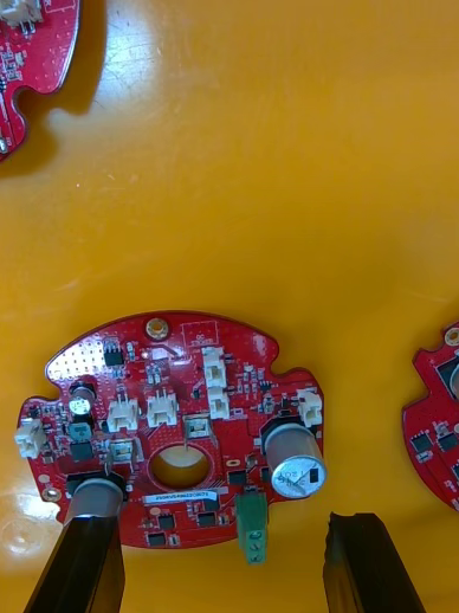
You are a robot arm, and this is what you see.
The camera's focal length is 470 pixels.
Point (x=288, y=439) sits 0.14 metres from the camera.
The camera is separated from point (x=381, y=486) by 0.16 metres.
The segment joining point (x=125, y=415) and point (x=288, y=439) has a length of 0.05 metres.
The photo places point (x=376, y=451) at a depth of 0.16 metres.
